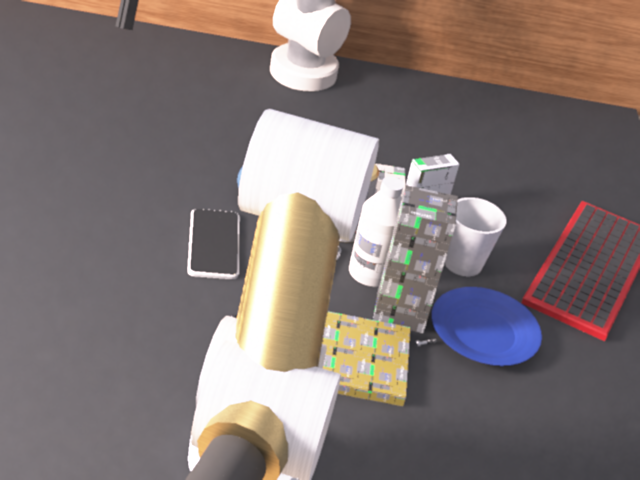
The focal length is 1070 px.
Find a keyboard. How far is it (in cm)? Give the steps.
Position in the image: (588, 271)
Endpoints: (552, 250), (629, 287)
Span in the image = √((629 - 552)² + (287 - 250)²) = 85 px
Physical span ≈ 12.8 cm
Depth = focal length × physical span / span in the image = 1070 × 12.8 / 85 = 161.1 cm
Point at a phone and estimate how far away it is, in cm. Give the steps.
Position in the image: (214, 244)
Endpoints: (190, 242), (238, 245)
Span in the image = √((238 - 190)² + (245 - 242)²) = 48 px
Physical span ≈ 7.0 cm
Depth = focal length × physical span / span in the image = 1070 × 7.0 / 48 = 156.0 cm
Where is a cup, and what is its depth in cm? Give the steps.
Position in the image: (472, 243)
Endpoints: (467, 275), (484, 200)
Span in the image = √((484 - 467)² + (275 - 200)²) = 77 px
Physical span ≈ 11.5 cm
Depth = focal length × physical span / span in the image = 1070 × 11.5 / 77 = 159.8 cm
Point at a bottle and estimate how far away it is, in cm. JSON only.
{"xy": [376, 232], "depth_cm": 150.3}
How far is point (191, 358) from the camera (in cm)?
139.5
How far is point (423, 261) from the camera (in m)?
1.424
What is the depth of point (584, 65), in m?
2.047
